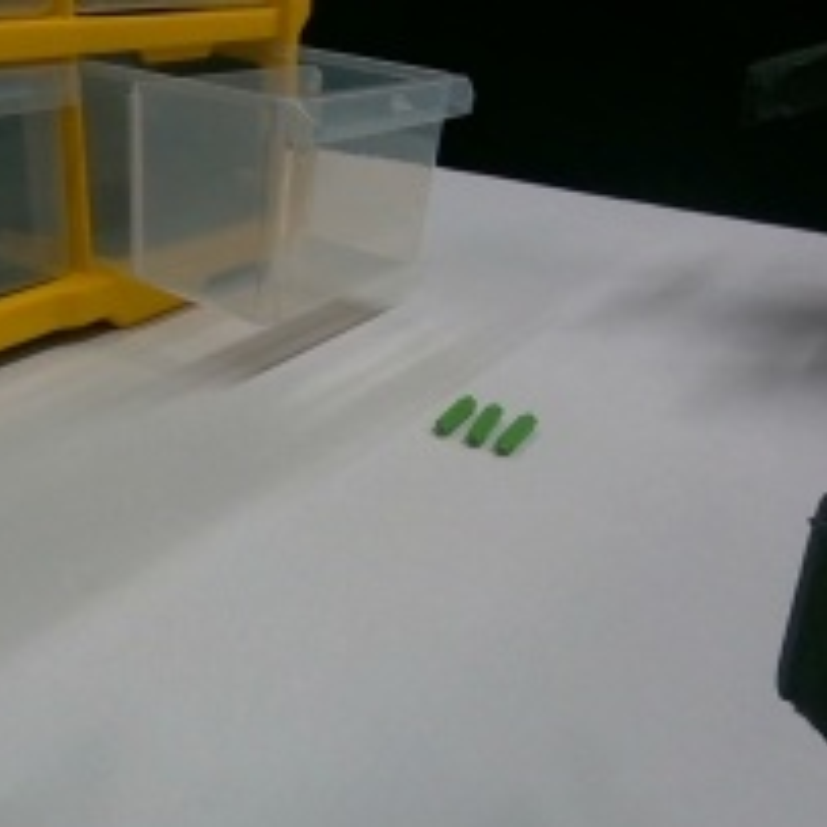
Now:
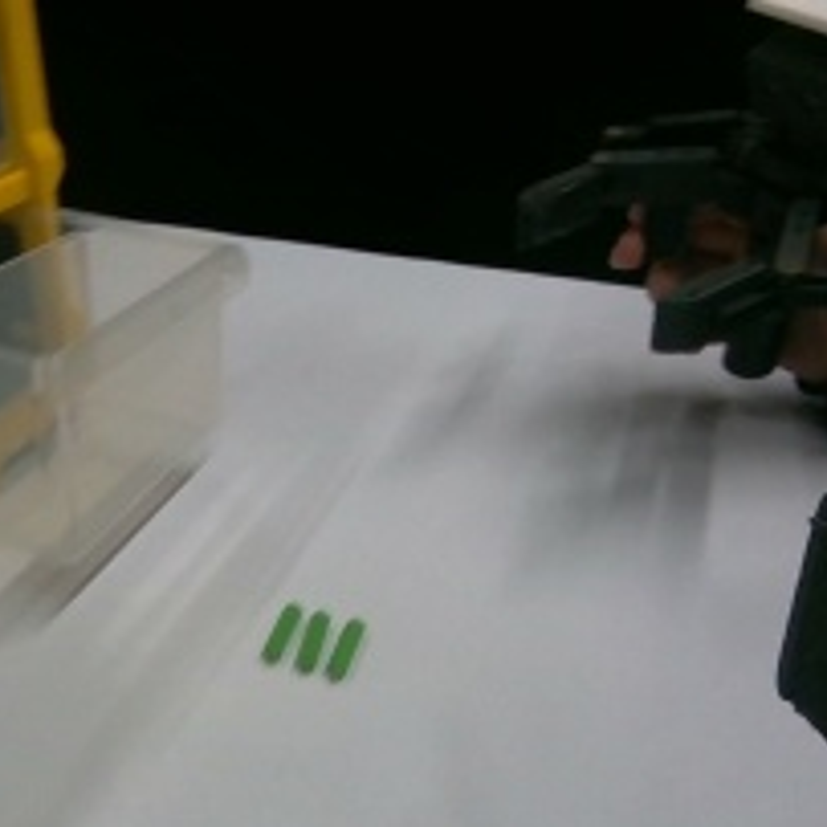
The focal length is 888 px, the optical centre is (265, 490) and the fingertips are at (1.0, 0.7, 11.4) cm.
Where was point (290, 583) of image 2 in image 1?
[468, 387]
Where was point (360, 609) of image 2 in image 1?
[533, 409]
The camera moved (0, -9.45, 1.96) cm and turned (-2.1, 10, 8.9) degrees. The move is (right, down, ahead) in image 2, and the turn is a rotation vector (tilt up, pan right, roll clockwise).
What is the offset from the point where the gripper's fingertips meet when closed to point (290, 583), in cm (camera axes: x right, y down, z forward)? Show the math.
Match in image 1: (468, 387)
Lens distortion: small
Corrected for the turn = (468, 387) rotated by (2.1, -10, -8.9) degrees = (290, 339)
Shift in y = 339 - 583 = -244 px
Pixels from centre = 339 - 490 = -151 px
Depth = (focal length * move down - pixels from centre * move ahead) / shift = (888 * (-9.45) - (-151) * 1.96) / (-244) = (-8391.6 - (-295.96)) / (-244) = -8095.64 / (-244) = 33.2 cm
Right of the camera = (x - centre x) * depth / focal length = (290 - 265) * 33.2 / 888 = 0.9 cm
Down from the camera = (y - centre y) * depth / focal length = (583 - 490) * 33.2 / 888 = 3.5 cm
Offset = (right, down, depth) - fingertips = (0.9, 3.5, 33.2) - (1.0, 0.7, 11.4) = (-0.1, 2.8, 21.8) cm
If I closed now, would that point be between the fingertips? no
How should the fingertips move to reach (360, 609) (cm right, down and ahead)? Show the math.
Match in image 1: (533, 409)
Lens distortion: small
Corrected for the turn = (533, 409) rotated by (2.1, -10, -8.9) degrees = (355, 352)
Shift in y = 352 - 609 = -257 px
Pixels from centre = 352 - 490 = -138 px
Depth = (focal length * move down - pixels from centre * move ahead) / shift = (888 * (-9.45) - (-138) * 1.96) / (-257) = (-8391.6 - (-270.48)) / (-257) = -8121.12 / (-257) = 31.6 cm
Right of the camera = (x - centre x) * depth / focal length = (360 - 265) * 31.6 / 888 = 3.4 cm
Down from the camera = (y - centre y) * depth / focal length = (609 - 490) * 31.6 / 888 = 4.2 cm
Offset = (right, down, depth) - fingertips = (3.4, 4.2, 31.6) - (1.0, 0.7, 11.4) = (2.4, 3.5, 20.2) cm
If I closed now, would that point be between the fingertips? no
